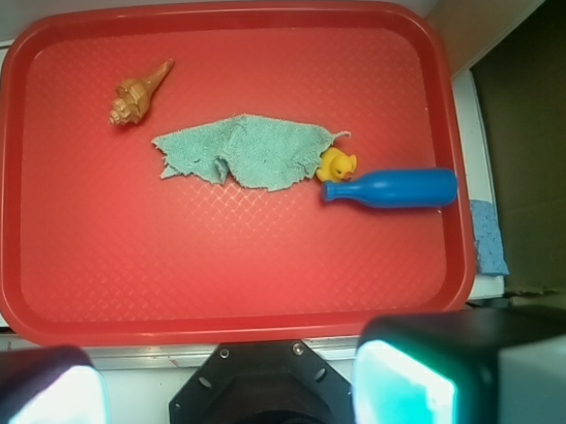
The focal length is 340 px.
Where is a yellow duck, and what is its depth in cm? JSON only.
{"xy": [337, 164], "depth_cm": 29.1}
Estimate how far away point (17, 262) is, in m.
0.295
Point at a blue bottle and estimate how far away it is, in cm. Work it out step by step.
Location: (392, 188)
Opposite edges: (323, 191), (457, 187)
Size in pixels = sqrt((457 - 323)^2 + (191 - 187)^2) = 134 px
Real size ≈ 11.8 cm
Distance from the camera = focal length * real size / size in pixels = 340 * 11.8 / 134 = 29.9 cm
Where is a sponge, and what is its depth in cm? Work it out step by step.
Location: (486, 239)
Opposite edges: (485, 201), (493, 275)
Size in pixels = sqrt((493 - 485)^2 + (275 - 201)^2) = 74 px
Real size ≈ 6.7 cm
Distance from the camera = focal length * real size / size in pixels = 340 * 6.7 / 74 = 30.8 cm
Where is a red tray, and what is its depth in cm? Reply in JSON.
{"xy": [230, 329], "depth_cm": 27.9}
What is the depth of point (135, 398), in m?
0.291
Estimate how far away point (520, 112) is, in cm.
27.6
